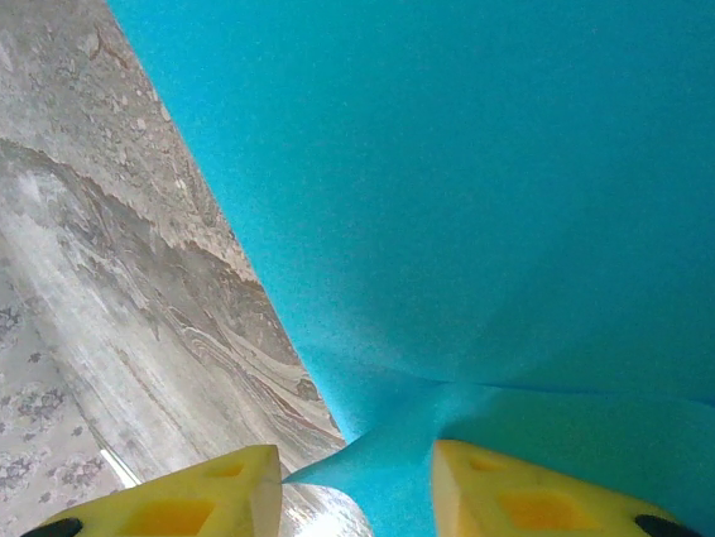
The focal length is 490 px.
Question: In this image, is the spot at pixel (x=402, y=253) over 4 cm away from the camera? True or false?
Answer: true

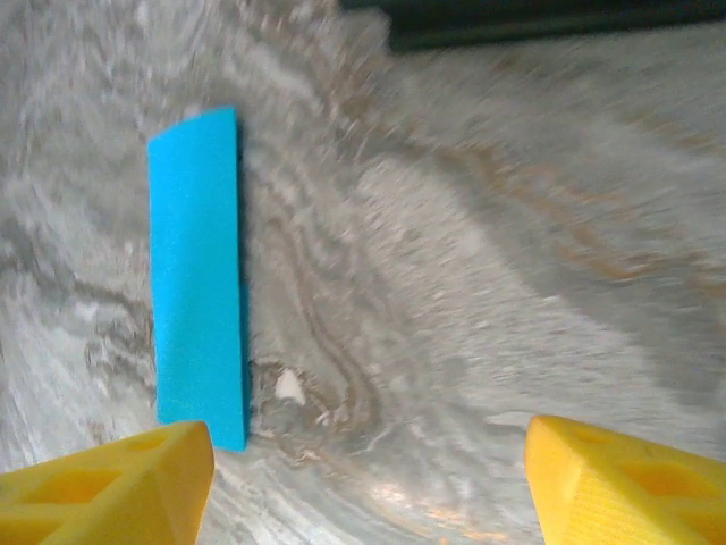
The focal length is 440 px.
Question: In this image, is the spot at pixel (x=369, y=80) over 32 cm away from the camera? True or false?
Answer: false

